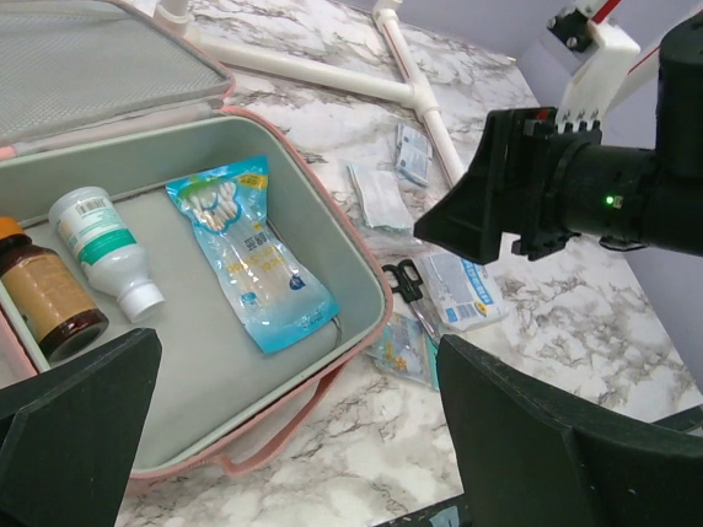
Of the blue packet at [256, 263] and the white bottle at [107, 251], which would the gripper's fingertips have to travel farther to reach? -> The blue packet
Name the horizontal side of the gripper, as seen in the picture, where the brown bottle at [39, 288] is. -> Left
